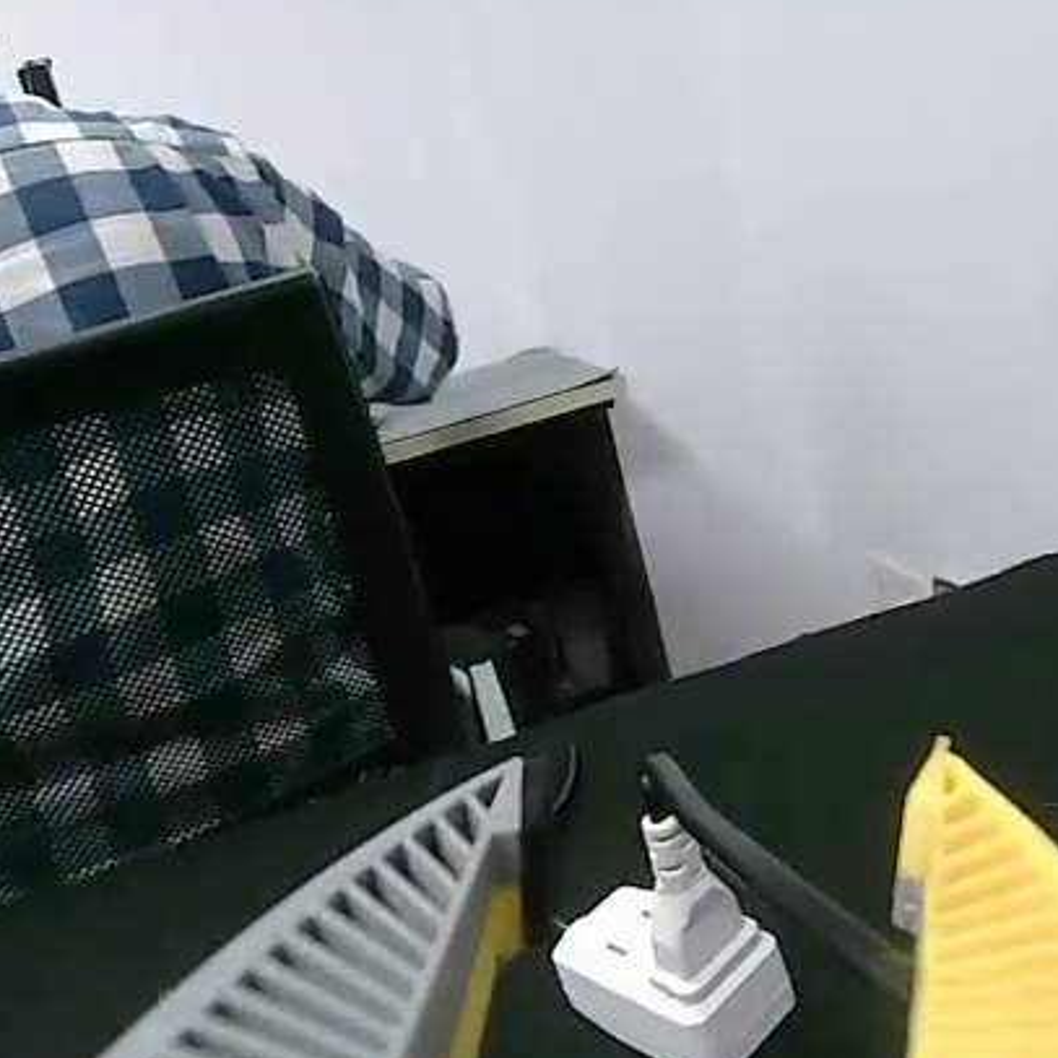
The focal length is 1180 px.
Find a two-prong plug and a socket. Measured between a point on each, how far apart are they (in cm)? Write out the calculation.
Two-prong plug: pixel (682, 913), depth: about 22.9 cm
Socket: pixel (666, 996), depth: about 23.6 cm
Difference across the image: about 1.9 cm
Depth difference = 23.6 - 22.9 = 0.7 cm
Straight-line distance = sqrt(difference across the image^2 + depth difference^2) = sqrt(1.9^2 + 0.7^2) = 2.0 cm
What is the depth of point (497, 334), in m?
1.662
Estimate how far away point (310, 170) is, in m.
1.549
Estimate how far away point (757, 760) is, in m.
0.357
